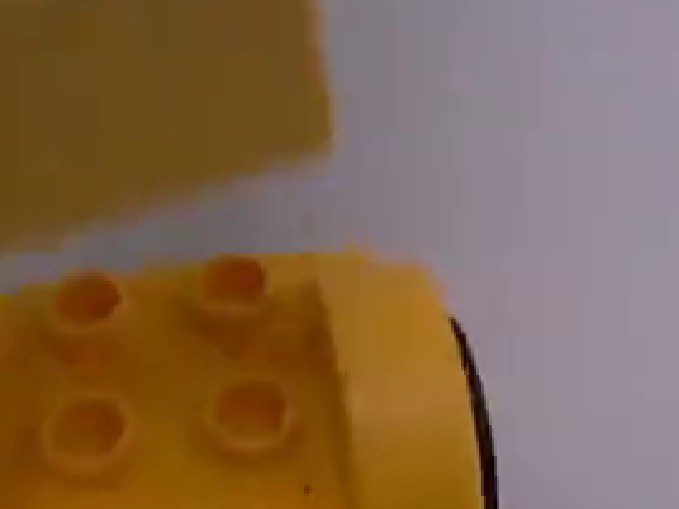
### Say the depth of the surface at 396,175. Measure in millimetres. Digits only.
149

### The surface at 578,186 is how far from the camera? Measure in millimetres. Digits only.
148

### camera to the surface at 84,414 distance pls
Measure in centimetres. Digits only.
8.5

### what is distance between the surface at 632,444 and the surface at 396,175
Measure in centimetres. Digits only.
5.2

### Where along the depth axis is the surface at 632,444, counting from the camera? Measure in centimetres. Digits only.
12.0

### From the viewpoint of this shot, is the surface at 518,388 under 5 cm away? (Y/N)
N

